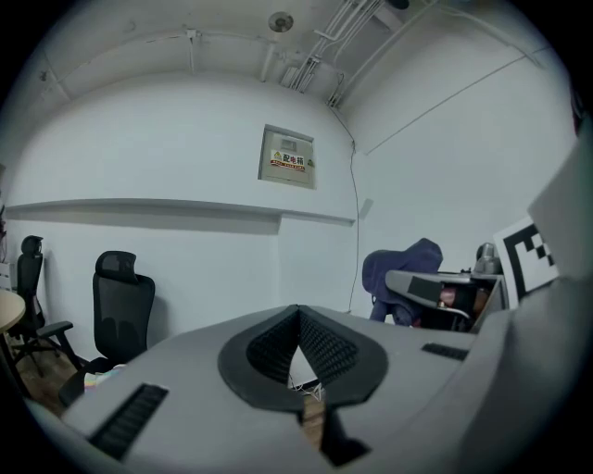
> What is the distance between the camera and the spot at pixel [377, 121] in inches?
40.6 inches.
> camera to the spot at pixel [334, 176] distance pls
Measure in inches.
45.8 inches.
> What's the distance to the spot at pixel [225, 278] from the camera position in inches?
34.6 inches.
> So how far away from us is the spot at pixel [270, 153] in this picture in inches?
39.6 inches.
